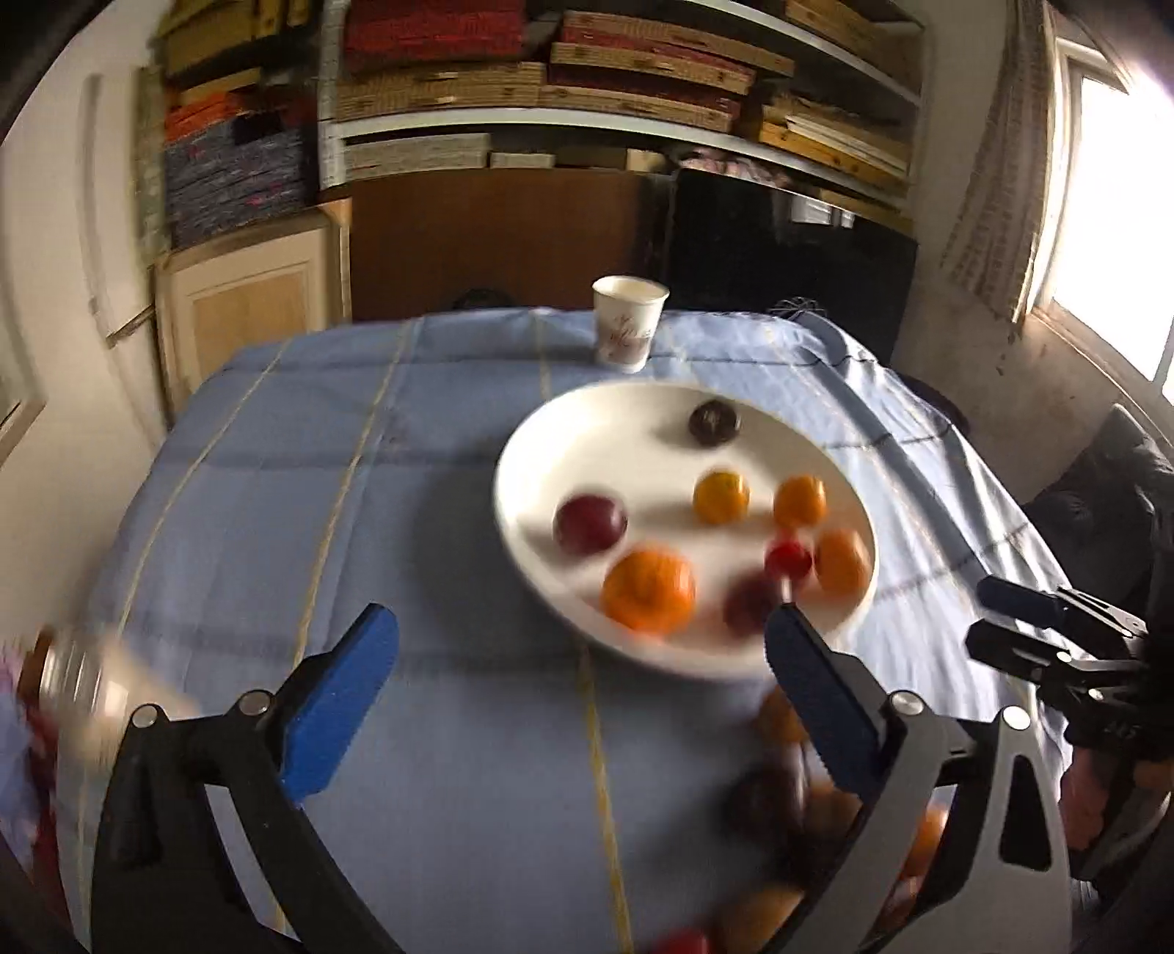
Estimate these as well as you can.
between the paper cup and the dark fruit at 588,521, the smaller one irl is the dark fruit.
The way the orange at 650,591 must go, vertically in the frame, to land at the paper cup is up.
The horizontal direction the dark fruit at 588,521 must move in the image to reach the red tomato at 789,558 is right.
